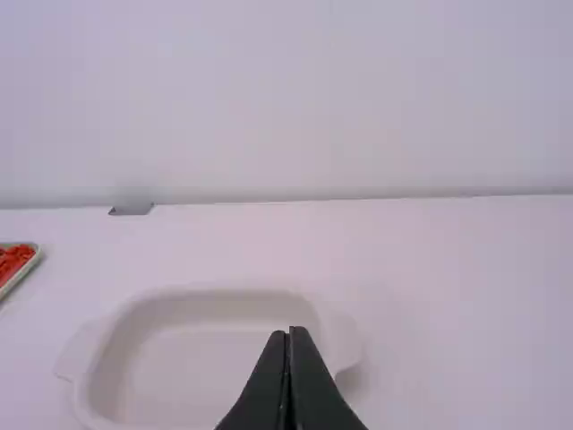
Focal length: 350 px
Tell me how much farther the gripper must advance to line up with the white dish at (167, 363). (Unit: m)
approximately 0.155 m
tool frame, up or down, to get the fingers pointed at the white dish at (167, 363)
down
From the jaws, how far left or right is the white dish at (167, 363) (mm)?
left by 109 mm
